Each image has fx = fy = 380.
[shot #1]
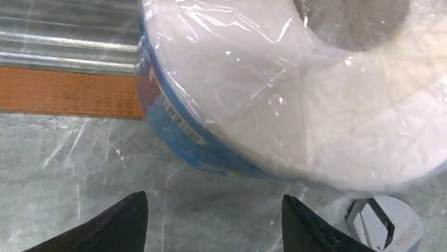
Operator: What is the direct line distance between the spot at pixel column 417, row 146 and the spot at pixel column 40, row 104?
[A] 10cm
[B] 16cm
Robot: [B]
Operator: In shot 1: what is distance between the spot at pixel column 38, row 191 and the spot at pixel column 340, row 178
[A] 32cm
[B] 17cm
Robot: [B]
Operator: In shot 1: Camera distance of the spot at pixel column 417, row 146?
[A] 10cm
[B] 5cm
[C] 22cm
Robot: [A]
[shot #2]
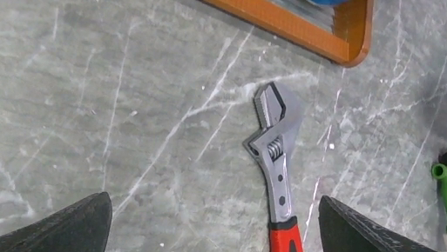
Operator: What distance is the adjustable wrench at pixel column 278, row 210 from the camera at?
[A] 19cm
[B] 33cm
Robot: [B]
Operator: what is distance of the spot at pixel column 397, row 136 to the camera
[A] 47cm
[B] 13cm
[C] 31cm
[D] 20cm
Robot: [A]
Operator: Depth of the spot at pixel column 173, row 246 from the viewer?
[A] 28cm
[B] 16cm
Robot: [A]
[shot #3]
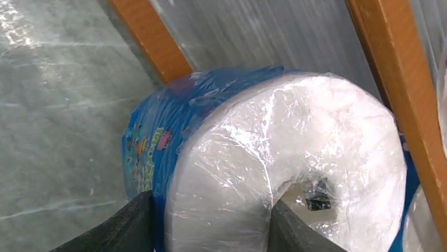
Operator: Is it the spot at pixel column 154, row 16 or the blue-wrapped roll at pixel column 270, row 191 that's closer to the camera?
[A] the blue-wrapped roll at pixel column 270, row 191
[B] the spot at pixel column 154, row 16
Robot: [A]
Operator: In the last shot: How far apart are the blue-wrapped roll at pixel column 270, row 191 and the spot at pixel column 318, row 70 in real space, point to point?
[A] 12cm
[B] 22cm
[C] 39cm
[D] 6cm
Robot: [B]
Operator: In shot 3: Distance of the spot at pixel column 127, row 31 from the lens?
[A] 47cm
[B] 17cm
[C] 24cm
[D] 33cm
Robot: [C]
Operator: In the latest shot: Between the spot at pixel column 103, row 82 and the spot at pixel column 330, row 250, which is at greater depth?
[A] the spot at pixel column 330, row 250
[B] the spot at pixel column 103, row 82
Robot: [B]
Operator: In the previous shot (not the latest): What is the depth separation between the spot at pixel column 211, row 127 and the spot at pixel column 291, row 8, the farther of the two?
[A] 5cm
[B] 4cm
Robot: [A]
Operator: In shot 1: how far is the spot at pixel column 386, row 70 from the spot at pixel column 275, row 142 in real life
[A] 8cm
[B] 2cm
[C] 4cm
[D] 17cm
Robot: [C]
